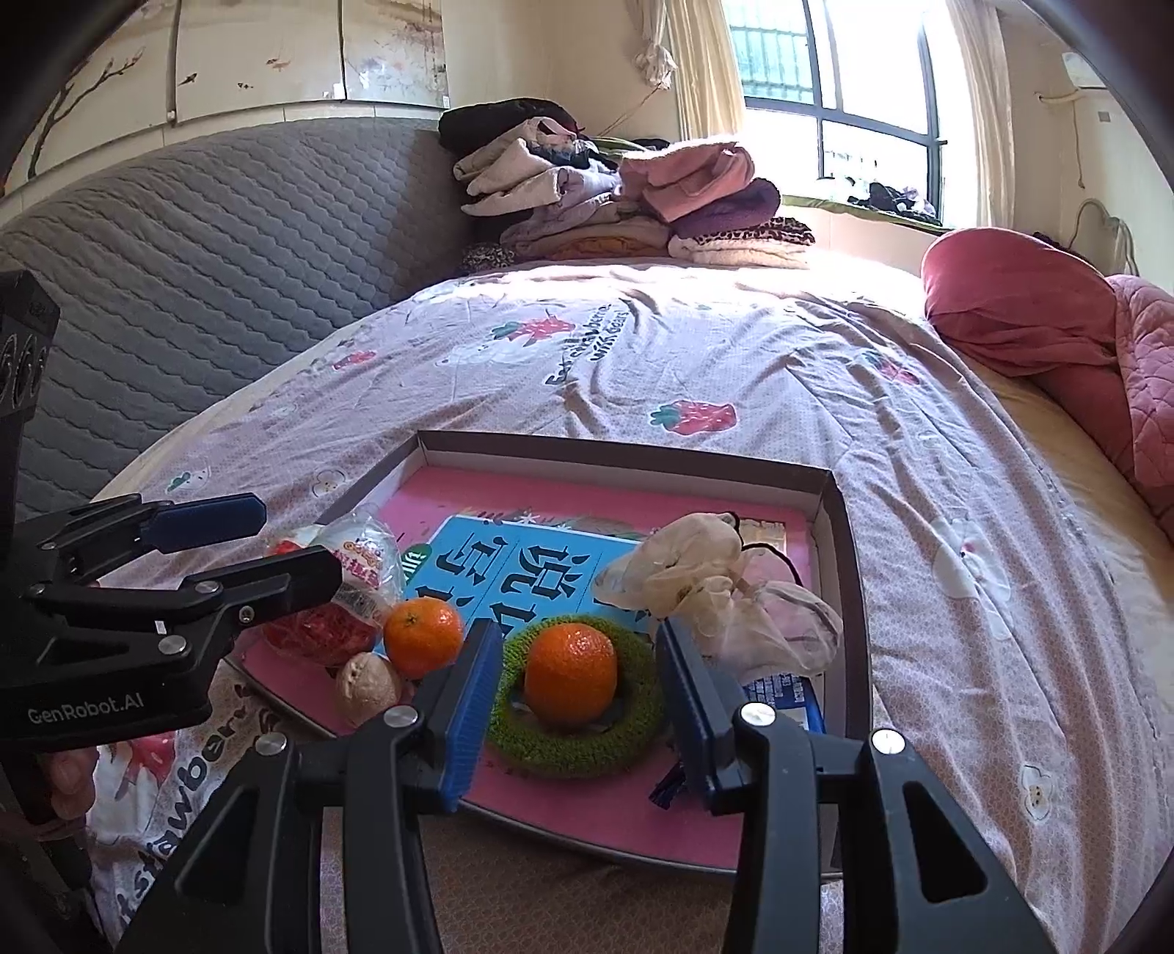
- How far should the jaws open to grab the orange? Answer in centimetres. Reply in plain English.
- About 3.5 cm.
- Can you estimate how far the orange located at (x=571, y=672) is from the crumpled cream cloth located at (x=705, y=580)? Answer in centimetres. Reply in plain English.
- About 5.8 cm, straight-line.
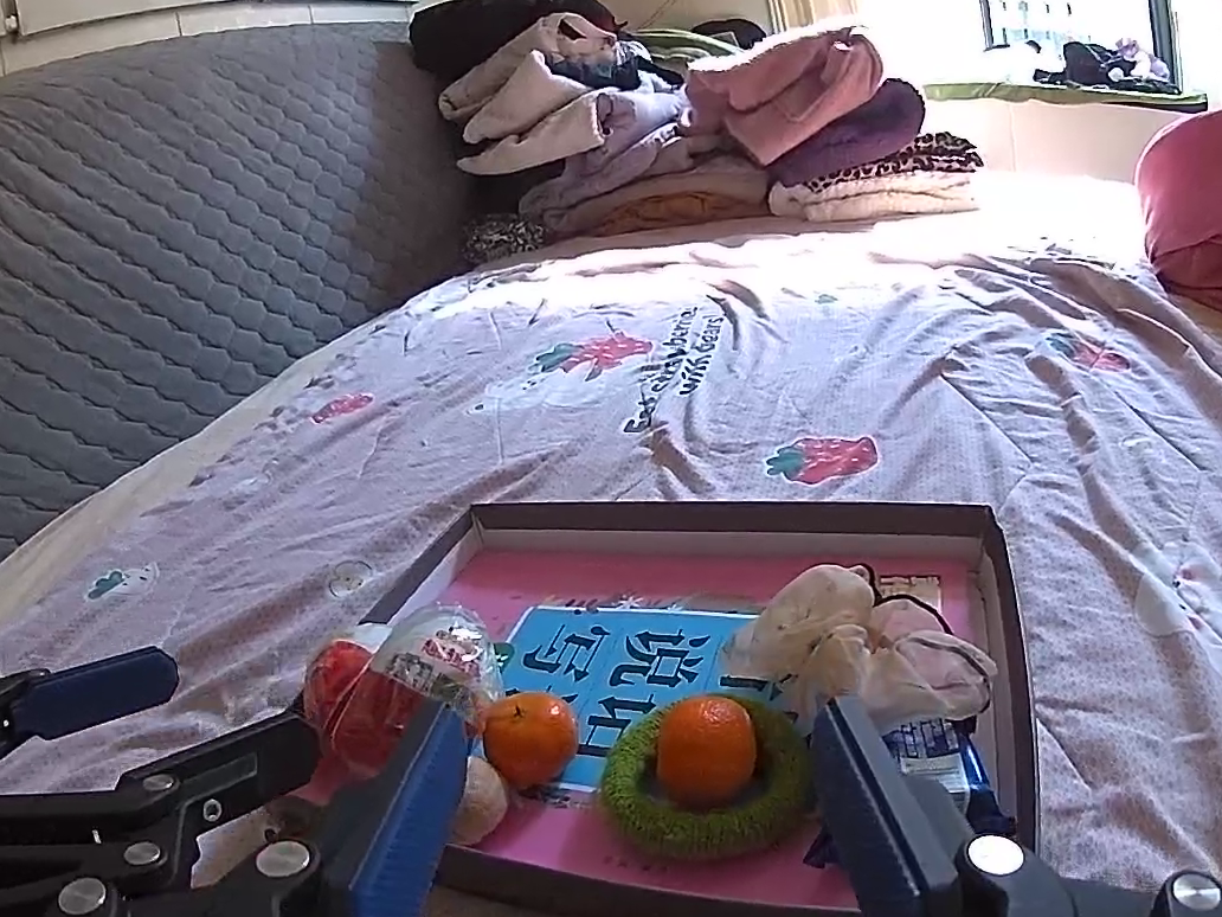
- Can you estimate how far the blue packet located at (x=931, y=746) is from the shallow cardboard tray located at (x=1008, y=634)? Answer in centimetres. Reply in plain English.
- About 8.1 cm, straight-line.
